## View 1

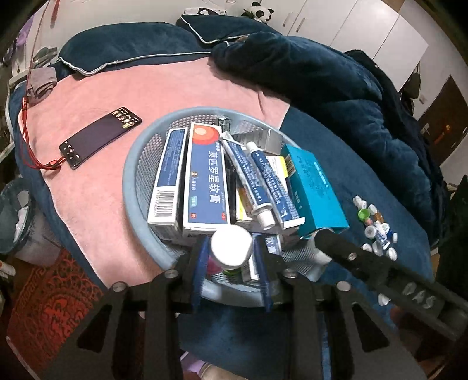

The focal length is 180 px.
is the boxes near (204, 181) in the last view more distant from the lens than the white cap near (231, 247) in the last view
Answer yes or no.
yes

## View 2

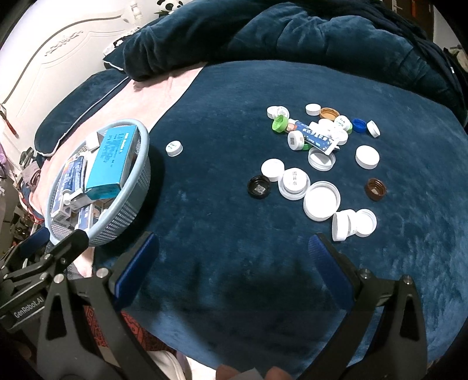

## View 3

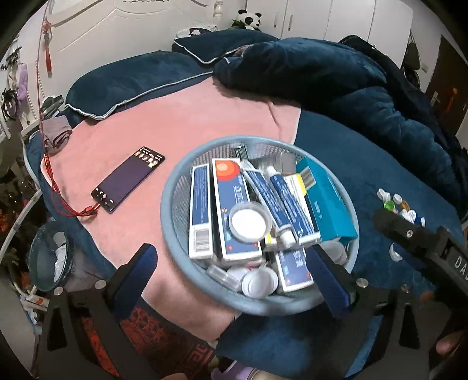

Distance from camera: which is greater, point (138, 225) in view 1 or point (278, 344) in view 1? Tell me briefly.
Point (278, 344) in view 1 is deeper.

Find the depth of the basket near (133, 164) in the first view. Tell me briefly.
About 145 mm from the camera.

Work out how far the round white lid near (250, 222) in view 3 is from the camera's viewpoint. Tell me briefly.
Somewhere near 175 mm.

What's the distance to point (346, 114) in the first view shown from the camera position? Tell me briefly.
It's 540 mm away.

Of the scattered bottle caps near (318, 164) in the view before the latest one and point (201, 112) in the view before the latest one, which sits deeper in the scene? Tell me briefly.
The farther one is point (201, 112) in the view before the latest one.

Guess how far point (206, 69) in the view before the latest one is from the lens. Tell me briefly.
About 540 mm.

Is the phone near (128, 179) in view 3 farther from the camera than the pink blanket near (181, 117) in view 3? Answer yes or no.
no

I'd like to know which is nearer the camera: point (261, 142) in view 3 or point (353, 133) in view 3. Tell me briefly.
Point (261, 142) in view 3 is closer.

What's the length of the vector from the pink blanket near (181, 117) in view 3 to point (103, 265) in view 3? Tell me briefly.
The distance is about 412 mm.

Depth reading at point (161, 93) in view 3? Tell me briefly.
520 mm or so.

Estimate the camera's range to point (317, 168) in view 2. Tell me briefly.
Roughly 229 mm.

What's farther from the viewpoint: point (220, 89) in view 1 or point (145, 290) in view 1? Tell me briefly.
Farther: point (220, 89) in view 1

